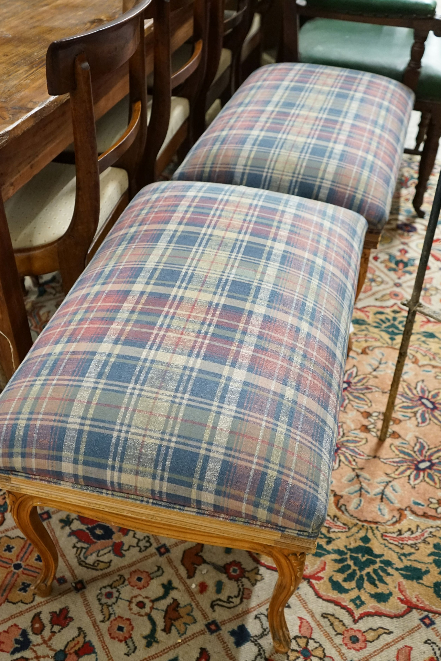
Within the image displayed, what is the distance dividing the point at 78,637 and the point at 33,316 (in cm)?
88

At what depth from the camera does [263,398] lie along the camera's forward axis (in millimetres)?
802

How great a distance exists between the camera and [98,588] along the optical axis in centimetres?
109

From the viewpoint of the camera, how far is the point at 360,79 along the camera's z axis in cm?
156

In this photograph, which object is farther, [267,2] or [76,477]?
[267,2]

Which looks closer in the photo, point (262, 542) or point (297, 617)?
point (262, 542)

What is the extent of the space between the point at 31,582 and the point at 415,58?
5.15 feet

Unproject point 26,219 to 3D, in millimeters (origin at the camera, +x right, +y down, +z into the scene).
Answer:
(-384, -220, 1191)

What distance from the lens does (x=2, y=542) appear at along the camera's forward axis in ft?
3.80

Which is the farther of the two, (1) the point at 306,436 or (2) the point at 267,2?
(2) the point at 267,2

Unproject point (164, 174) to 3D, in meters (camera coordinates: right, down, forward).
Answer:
(-0.20, -0.56, 2.17)

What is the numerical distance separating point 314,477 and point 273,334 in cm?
21

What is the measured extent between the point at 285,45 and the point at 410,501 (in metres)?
1.33

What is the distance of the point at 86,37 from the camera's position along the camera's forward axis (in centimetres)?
89

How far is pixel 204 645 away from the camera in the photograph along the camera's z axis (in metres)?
1.02

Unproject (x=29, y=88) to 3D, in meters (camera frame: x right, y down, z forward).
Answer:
(-0.32, -0.41, 1.02)

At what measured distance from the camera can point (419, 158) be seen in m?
2.35

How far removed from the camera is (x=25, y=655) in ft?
3.29

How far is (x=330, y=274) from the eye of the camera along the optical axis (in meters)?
1.01

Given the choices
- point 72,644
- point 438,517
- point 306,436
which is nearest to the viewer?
point 306,436

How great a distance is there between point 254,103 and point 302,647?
1177 mm

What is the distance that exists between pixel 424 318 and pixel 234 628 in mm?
988

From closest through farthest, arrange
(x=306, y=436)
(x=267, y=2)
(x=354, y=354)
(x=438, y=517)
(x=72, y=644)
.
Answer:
(x=306, y=436) < (x=72, y=644) < (x=438, y=517) < (x=354, y=354) < (x=267, y=2)
